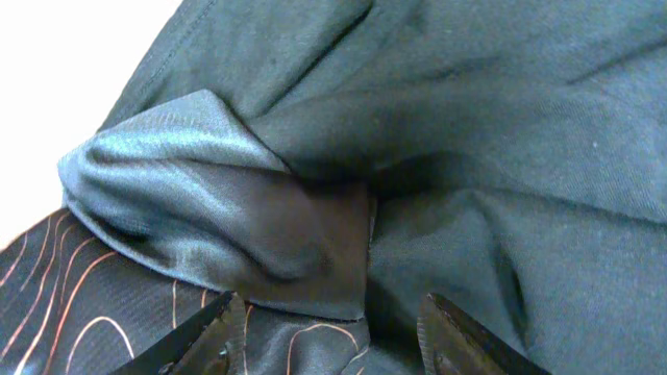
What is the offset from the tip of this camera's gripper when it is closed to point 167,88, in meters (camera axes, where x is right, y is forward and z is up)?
(-0.075, 0.060, 0.080)

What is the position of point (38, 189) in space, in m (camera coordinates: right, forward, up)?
(-0.152, 0.174, -0.001)

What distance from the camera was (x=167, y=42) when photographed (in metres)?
0.15

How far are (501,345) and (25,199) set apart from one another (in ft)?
0.73

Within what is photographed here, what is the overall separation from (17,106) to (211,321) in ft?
0.57

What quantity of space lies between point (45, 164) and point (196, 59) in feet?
0.32

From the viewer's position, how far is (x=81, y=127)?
0.544 ft

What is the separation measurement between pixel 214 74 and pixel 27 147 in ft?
0.35

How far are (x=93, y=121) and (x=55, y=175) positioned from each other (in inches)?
1.44

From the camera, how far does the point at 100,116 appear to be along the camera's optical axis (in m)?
0.16

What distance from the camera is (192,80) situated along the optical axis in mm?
153

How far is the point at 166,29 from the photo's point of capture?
0.493 ft

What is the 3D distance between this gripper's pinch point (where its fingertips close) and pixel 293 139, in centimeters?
7.4

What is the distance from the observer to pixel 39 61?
0.16 metres

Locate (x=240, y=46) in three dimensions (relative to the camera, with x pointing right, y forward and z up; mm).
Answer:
(-40, 148, 62)

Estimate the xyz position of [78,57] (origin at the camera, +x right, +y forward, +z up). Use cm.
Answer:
(-12.0, 16.0, 6.1)

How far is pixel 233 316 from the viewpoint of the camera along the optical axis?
0.296ft

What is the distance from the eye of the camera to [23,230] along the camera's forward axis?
177 millimetres

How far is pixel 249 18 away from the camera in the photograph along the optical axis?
0.14 metres

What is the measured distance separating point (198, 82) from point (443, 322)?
5.47 inches
